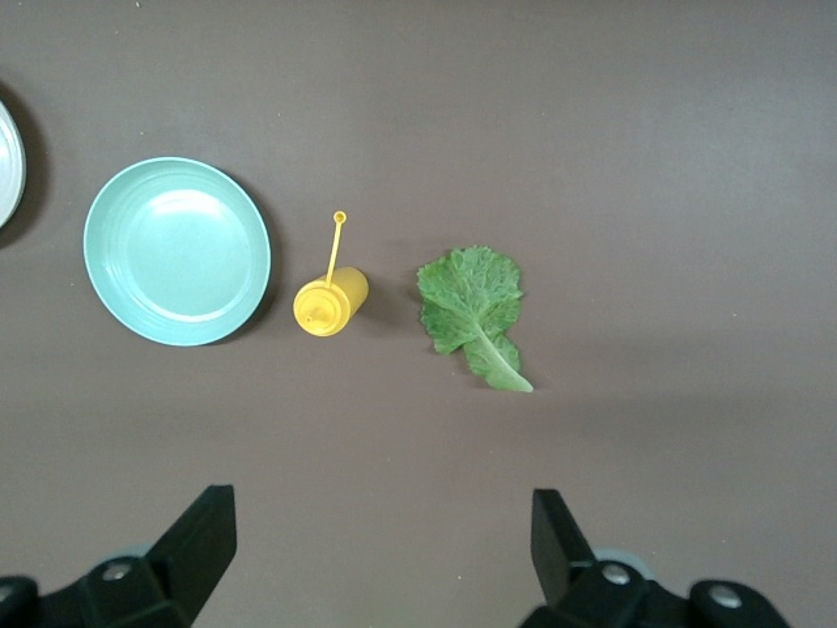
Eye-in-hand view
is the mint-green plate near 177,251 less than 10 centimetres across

no

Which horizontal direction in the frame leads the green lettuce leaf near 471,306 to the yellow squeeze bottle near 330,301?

left

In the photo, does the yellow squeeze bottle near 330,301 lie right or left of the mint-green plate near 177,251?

right

